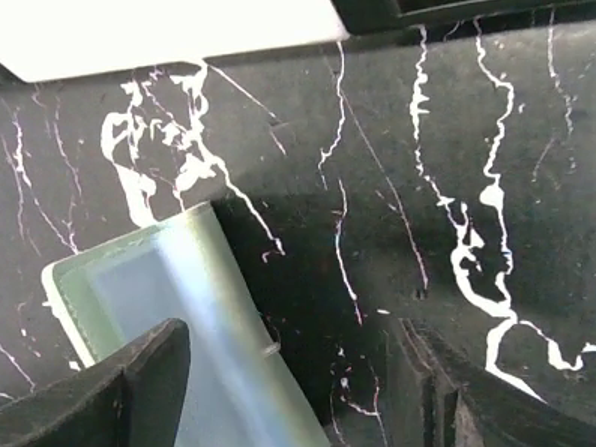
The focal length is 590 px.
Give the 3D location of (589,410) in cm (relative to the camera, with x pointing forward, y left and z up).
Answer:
(18.8, -9.7, -6.2)

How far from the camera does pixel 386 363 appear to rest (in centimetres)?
21.7

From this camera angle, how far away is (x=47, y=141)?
26.0 centimetres

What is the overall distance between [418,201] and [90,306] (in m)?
0.11

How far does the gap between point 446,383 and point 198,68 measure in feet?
0.52

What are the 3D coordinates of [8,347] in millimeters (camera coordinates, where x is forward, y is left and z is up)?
(314, 154, -66)

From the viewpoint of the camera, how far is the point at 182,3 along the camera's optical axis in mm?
164

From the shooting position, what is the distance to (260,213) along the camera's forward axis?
0.733 ft

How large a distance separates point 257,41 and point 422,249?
8.5cm

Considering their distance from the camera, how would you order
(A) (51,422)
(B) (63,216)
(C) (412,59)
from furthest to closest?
(B) (63,216) → (C) (412,59) → (A) (51,422)

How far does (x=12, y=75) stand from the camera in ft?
0.70

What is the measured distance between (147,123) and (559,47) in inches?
5.85

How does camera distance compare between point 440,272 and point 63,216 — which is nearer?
point 440,272

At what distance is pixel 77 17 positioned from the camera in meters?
0.18

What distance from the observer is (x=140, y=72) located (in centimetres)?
22.9

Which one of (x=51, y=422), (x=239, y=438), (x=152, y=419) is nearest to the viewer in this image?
(x=51, y=422)

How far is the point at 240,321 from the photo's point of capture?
0.22 m

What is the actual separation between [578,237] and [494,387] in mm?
102

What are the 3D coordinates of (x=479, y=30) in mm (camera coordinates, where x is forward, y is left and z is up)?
(174, -53, 56)

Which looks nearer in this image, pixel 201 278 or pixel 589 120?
pixel 589 120

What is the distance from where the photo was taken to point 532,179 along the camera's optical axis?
7.02 inches

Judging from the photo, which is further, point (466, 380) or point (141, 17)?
point (141, 17)

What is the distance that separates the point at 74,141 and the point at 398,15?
0.515 feet
